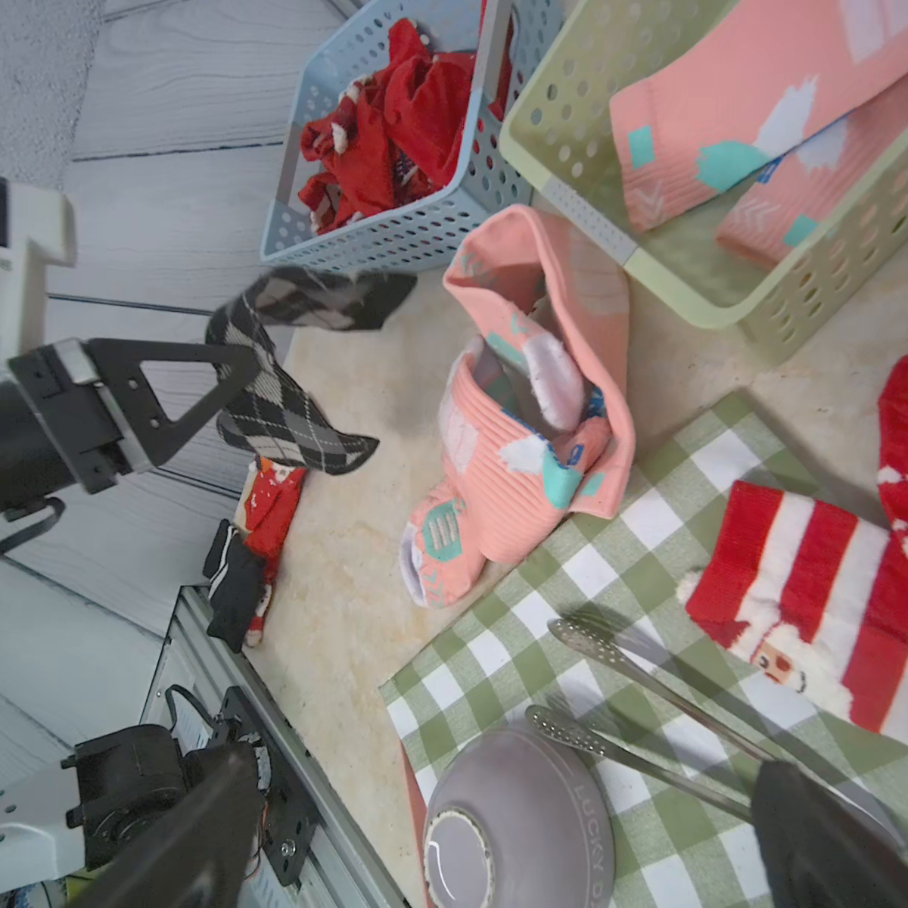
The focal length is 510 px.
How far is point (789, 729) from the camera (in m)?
0.232
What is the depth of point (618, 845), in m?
0.272
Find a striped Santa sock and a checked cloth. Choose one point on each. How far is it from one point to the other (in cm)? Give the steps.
Striped Santa sock: at (808, 597), depth ≈ 22.2 cm
Checked cloth: at (490, 667), depth ≈ 34.5 cm
Offset in the image plane ≈ 15.9 cm
Depth offset = 34.5 - 22.2 = 12.3 cm
Total distance = √(offset in the image plane² + depth offset²) = √(15.9² + 12.3²) = 20.1 cm
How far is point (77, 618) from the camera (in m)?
0.626
